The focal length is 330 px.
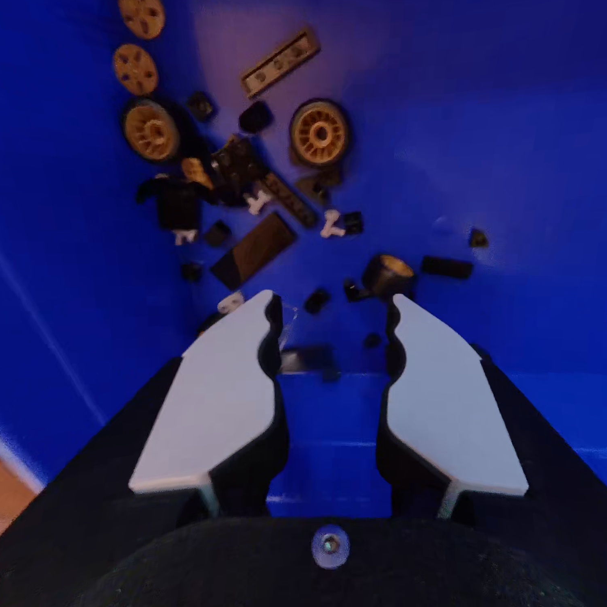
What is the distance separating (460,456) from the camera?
62mm

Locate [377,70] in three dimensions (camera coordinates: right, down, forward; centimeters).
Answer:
(2.8, -8.6, 12.5)

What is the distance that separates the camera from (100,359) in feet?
0.447

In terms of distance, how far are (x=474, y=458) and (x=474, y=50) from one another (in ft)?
0.447

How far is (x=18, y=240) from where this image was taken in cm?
10.7

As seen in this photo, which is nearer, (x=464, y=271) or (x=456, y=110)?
(x=456, y=110)

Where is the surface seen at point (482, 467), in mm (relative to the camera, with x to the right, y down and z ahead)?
(35, 33, 59)

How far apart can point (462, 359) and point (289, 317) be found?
0.112 meters

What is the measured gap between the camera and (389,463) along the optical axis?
0.069 m

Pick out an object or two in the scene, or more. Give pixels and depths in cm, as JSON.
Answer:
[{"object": "gold-hubbed wheel", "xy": [321, 134], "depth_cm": 13.2}, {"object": "blue bin", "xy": [537, 141], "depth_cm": 12.5}]

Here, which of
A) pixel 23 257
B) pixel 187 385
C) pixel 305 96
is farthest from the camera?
pixel 305 96

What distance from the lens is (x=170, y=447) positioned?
0.226 ft

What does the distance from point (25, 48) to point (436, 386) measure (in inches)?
5.90

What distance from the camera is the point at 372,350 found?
0.188 metres

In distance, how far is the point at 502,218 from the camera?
14.1 centimetres

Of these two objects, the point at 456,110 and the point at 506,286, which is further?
the point at 506,286

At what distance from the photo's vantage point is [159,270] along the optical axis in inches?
6.45

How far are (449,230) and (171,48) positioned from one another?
13.2cm
